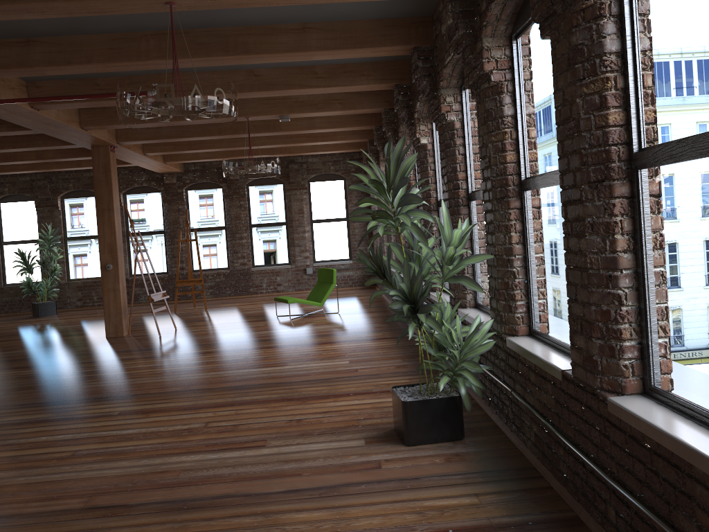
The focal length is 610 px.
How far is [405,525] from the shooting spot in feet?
10.0

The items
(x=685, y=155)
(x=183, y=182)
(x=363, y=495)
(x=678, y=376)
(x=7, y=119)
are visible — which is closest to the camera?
(x=685, y=155)

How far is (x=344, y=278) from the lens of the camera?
1490cm

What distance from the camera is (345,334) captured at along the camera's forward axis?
860cm

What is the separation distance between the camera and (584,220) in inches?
109

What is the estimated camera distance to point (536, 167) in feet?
12.8

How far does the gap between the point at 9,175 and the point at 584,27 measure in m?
14.9

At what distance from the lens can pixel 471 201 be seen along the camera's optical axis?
5517 millimetres

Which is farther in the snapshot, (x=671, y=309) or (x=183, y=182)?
(x=183, y=182)

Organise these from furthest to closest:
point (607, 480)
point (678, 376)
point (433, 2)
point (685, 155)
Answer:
point (433, 2) > point (607, 480) > point (678, 376) > point (685, 155)

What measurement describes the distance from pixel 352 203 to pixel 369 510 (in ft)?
39.0

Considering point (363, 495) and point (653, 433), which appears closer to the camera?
point (653, 433)

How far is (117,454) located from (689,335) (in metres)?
3.79

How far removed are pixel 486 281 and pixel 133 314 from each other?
9.71 meters

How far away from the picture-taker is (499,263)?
4220 mm

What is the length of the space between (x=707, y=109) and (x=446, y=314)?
262 centimetres

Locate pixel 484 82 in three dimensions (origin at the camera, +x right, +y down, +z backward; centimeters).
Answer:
(90, -108, -425)

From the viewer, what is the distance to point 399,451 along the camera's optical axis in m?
4.06

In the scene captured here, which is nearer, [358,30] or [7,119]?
[358,30]

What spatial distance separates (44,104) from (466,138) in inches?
187

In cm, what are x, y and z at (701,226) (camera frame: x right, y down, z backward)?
(124, -4, -220)

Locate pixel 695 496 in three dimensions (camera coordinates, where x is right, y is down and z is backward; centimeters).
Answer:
(114, 87, -206)

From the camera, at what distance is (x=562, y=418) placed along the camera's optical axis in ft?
10.6
